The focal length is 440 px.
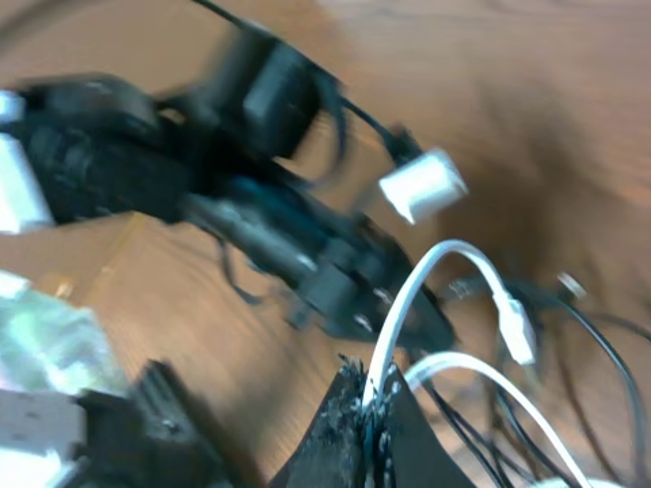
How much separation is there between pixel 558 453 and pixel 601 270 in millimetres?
137

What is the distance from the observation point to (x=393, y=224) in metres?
0.476

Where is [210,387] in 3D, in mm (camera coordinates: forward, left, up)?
(543, 137, -173)

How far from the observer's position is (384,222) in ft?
1.591

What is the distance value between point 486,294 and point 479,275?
20mm

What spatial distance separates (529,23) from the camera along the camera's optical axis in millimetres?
487

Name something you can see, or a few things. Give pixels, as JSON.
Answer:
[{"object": "white cable", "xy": [402, 311]}]

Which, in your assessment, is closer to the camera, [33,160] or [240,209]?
[33,160]

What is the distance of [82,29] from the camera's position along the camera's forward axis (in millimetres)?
760

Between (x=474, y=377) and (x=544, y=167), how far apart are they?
202mm

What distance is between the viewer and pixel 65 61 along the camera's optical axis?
2.501ft

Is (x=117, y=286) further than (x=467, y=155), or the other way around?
(x=117, y=286)

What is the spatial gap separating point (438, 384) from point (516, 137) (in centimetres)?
25.2

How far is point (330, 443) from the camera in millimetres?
62

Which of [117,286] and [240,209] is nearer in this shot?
[240,209]

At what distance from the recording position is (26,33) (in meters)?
0.723

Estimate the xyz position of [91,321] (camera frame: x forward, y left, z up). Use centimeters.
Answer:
(88.2, 44.9, -15.1)

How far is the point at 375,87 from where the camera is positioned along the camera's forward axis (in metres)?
0.619
